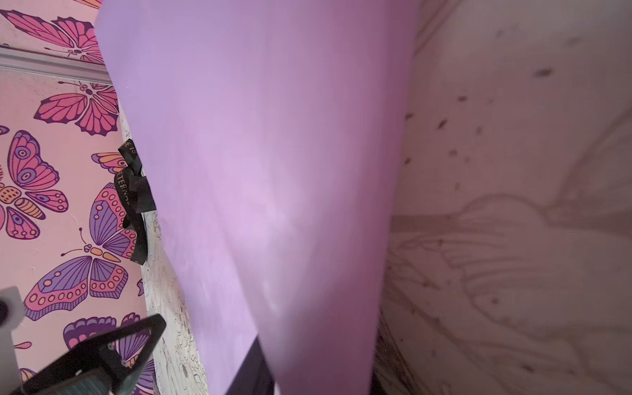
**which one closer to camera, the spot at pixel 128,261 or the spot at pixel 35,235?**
spot at pixel 35,235

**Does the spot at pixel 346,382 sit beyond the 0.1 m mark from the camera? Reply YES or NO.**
NO

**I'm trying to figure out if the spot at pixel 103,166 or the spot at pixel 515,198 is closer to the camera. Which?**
spot at pixel 515,198

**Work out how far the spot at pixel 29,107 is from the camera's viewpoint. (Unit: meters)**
0.486

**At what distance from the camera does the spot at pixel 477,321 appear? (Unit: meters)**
0.064

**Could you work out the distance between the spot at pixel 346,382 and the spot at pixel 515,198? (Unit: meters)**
0.064

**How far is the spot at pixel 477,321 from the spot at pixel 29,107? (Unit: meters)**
0.816

